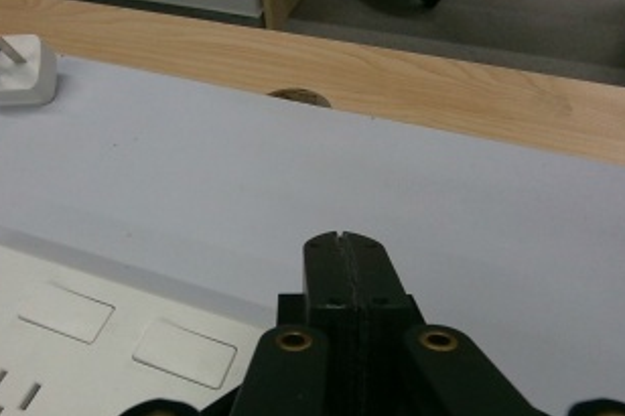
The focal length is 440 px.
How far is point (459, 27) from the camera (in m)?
1.415
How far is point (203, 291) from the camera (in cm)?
17.3
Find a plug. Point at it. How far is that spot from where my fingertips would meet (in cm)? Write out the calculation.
Where the fingertips would meet: pixel (336, 275), depth: about 11.2 cm
Plug: pixel (13, 59), depth: about 23.1 cm
Ahead = object depth - fingertip depth = 23.1 - 11.2 = 11.9 cm
Right of the fingertips: about -16.1 cm
Down from the fingertips: about -10.5 cm
Straight-line distance = sqrt(ahead^2 + right^2 + down^2) = sqrt(11.9^2 + (-16.1)^2 + (-10.5)^2) = 22.6 cm
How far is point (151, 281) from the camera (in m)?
0.177
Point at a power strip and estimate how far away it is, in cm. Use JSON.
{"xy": [23, 348], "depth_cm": 13.5}
